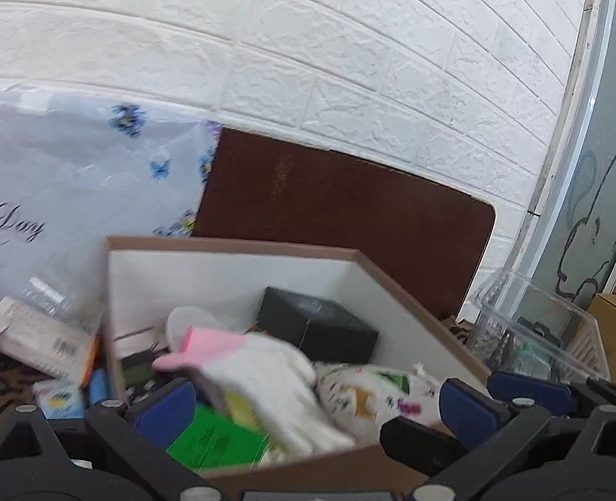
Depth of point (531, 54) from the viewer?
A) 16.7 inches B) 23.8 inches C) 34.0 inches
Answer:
B) 23.8 inches
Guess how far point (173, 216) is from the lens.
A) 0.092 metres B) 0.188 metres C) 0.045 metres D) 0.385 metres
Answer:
D) 0.385 metres
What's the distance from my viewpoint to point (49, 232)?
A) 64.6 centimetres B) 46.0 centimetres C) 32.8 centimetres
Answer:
C) 32.8 centimetres
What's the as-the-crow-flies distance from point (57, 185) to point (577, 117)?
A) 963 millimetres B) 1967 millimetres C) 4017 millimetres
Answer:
A) 963 millimetres
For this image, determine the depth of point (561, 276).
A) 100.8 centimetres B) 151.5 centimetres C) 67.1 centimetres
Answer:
A) 100.8 centimetres
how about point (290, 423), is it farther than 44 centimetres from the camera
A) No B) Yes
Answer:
A) No
